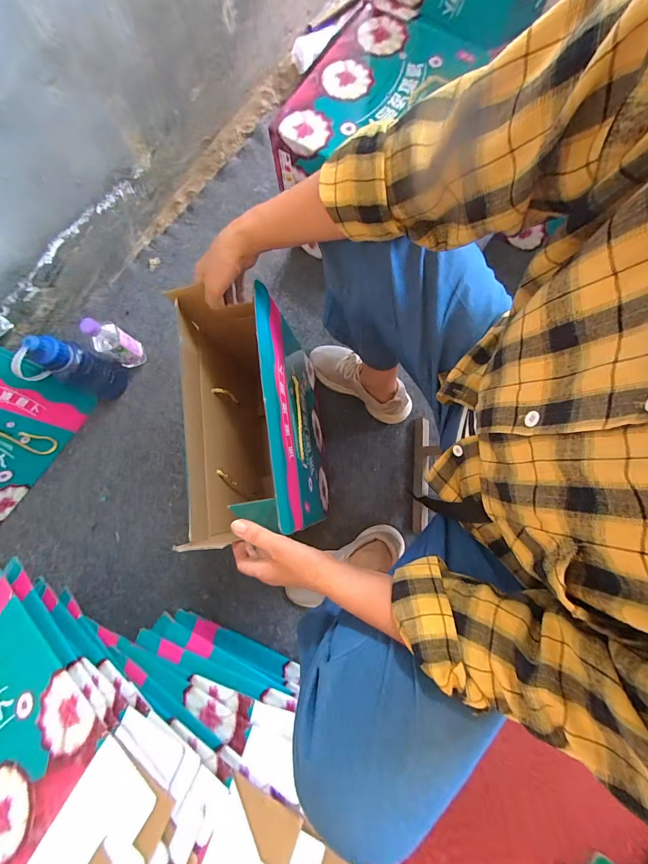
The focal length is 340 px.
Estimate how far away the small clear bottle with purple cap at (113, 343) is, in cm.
74.6
